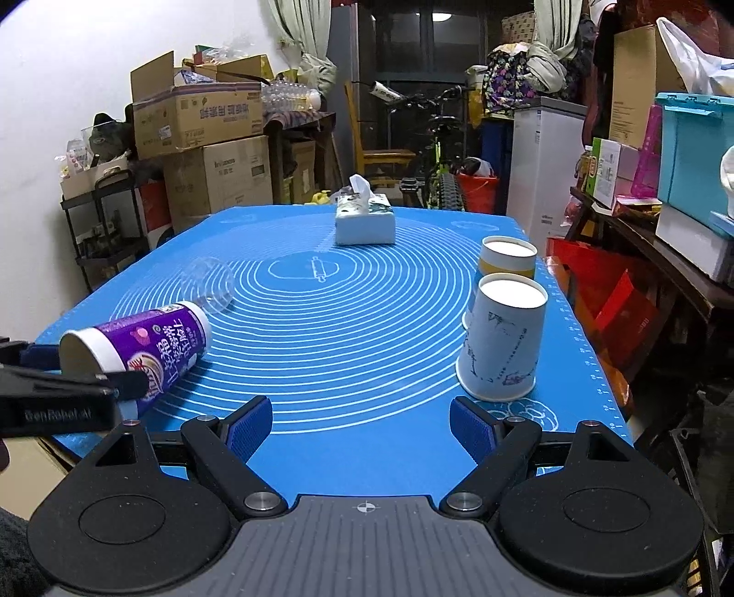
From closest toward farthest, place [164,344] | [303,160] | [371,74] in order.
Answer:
[164,344]
[303,160]
[371,74]

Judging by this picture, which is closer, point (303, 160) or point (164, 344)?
point (164, 344)

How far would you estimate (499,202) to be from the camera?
2.009m

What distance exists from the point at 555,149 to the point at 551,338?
1.303 m

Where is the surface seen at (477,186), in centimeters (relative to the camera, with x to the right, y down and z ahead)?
(71.4, -86.3, 196.7)

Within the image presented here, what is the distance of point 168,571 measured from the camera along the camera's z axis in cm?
3.5

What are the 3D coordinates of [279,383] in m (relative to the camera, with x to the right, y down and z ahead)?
(-0.068, 0.047, 0.267)

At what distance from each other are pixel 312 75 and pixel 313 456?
207.6 cm

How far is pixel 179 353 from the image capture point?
0.235 m

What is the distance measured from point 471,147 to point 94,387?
108.88 inches

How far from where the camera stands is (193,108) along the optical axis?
0.861m

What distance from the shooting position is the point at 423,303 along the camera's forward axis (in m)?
0.365

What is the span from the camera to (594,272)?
35.03 inches

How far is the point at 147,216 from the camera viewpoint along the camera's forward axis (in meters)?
1.092

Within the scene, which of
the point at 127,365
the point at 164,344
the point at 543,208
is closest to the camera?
the point at 127,365

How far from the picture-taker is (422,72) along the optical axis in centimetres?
249.0

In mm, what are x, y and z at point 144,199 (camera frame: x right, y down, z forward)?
(-834, -469, 1048)

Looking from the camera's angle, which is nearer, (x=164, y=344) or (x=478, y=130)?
(x=164, y=344)

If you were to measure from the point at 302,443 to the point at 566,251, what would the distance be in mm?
1074

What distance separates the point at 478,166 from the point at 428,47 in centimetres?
156.1

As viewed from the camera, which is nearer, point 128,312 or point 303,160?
point 128,312

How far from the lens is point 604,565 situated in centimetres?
3.3

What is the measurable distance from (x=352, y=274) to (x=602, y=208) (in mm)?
852
